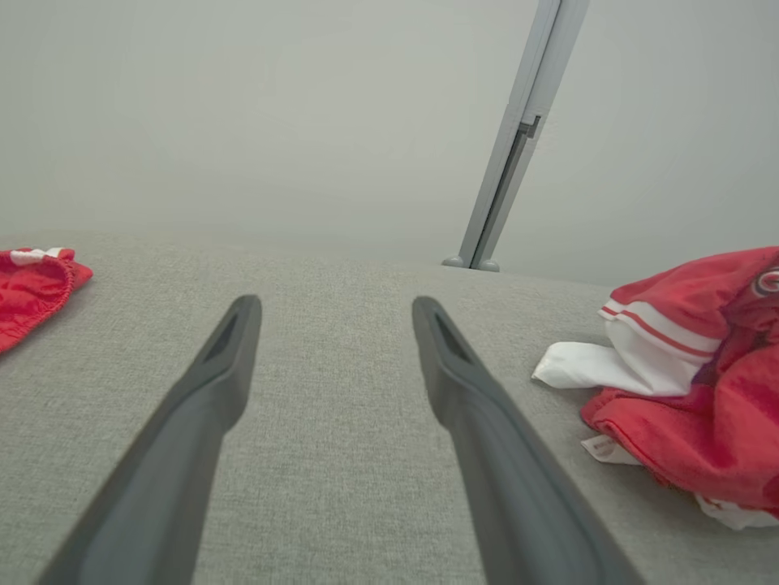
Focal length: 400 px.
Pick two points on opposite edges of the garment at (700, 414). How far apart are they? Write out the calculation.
Real size: about 14.0 cm
Edge pixels: (700, 259), (700, 509)
Apparent size = 509 - 259 = 250 px
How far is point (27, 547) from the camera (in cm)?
16.1
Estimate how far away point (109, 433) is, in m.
0.21
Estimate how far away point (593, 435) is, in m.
0.25
